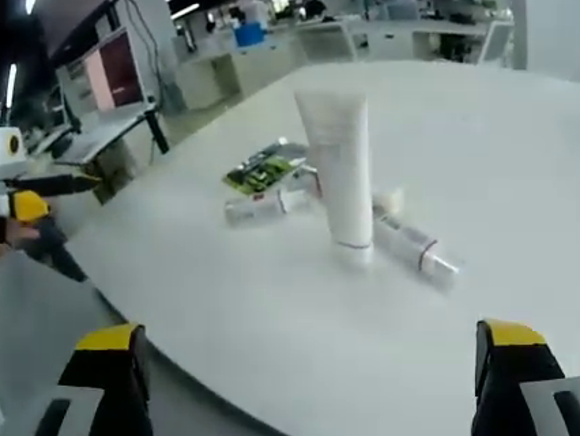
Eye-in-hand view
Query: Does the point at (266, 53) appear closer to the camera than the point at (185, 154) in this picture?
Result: Nope.
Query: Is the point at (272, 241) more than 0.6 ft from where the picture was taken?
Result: Yep.
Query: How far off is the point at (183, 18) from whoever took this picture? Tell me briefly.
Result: Approximately 14.2 ft.
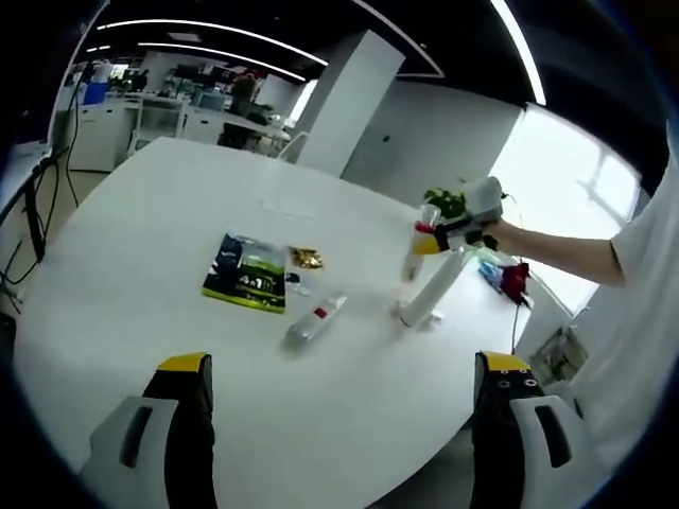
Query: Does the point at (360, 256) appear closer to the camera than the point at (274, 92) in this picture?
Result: Yep.
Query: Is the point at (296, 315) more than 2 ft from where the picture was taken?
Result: Nope.
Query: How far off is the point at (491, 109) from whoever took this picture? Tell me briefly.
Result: Approximately 6.4 ft.
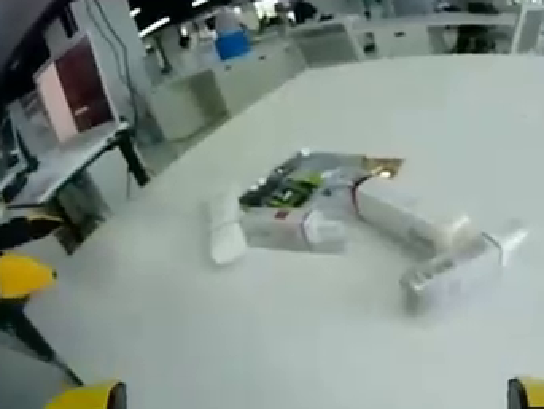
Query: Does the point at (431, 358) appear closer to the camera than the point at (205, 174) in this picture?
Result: Yep.
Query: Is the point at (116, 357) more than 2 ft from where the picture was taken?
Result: Nope.
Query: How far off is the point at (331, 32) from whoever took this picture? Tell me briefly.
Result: Approximately 6.0 ft.
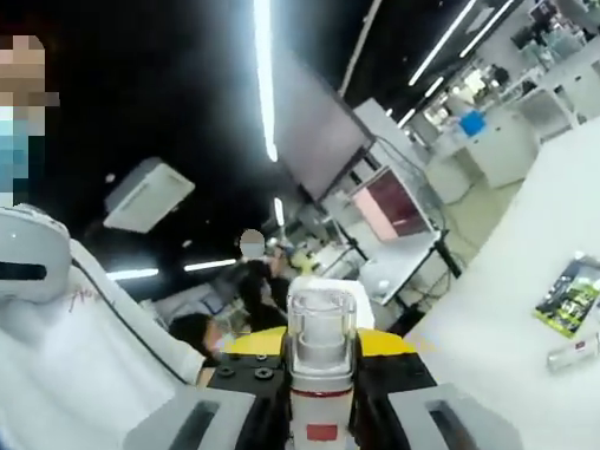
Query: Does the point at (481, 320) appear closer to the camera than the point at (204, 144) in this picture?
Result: Yep.
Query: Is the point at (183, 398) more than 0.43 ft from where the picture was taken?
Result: Nope.
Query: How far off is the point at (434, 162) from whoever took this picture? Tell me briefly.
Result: Approximately 10.6 ft.
